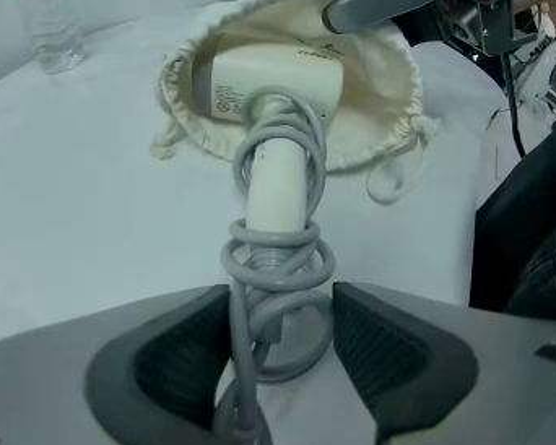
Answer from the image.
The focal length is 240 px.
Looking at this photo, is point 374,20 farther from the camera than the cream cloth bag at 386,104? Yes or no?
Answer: no
